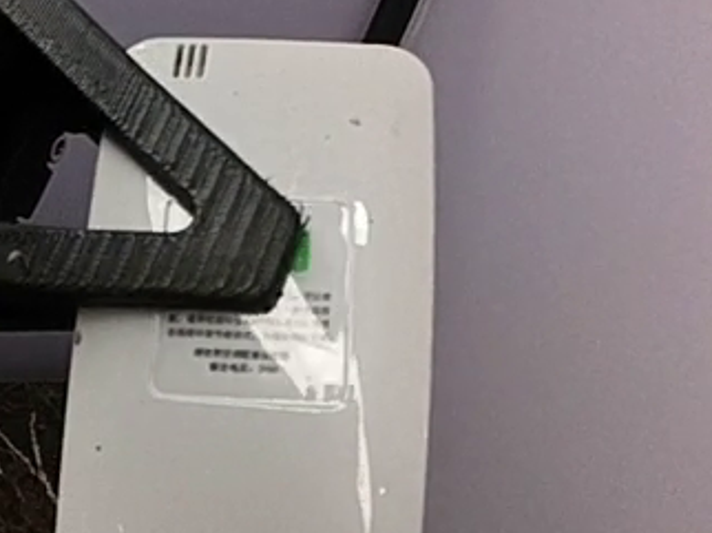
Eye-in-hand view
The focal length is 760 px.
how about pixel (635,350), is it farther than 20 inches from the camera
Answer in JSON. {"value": true}
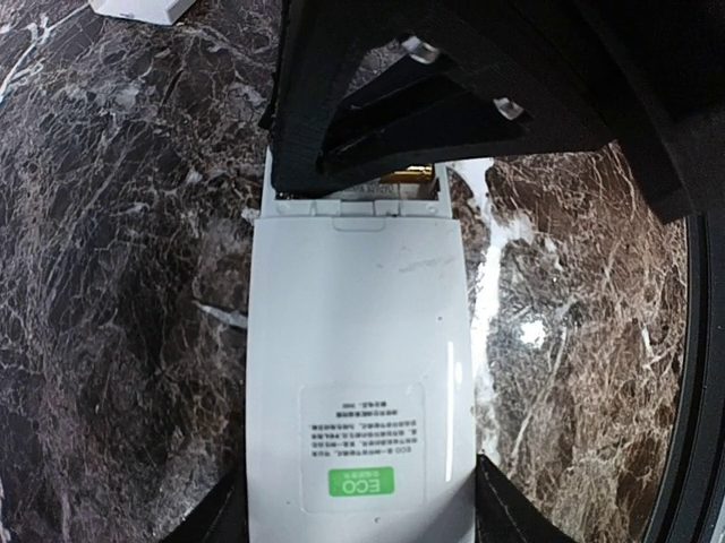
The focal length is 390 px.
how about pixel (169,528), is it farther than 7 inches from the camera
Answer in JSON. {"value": false}
